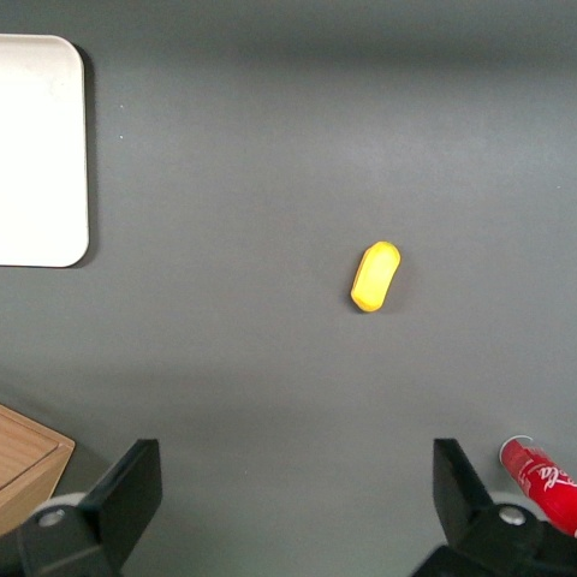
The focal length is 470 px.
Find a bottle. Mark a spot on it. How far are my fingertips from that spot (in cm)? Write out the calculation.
Where the fingertips would meet: at (291, 448), depth ≈ 15.5 cm
Bottle: at (546, 483), depth ≈ 49.0 cm
Ahead = object depth - fingertip depth = 49.0 - 15.5 = 33.5 cm
Right of the fingertips ≈ 25.1 cm
Down from the fingertips ≈ 15.4 cm
Distance = √(ahead² + right² + down²) = √(33.5² + 25.1² + 15.4²) = 44.6 cm
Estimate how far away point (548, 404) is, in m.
0.593
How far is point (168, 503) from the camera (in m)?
0.606
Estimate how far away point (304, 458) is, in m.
0.599
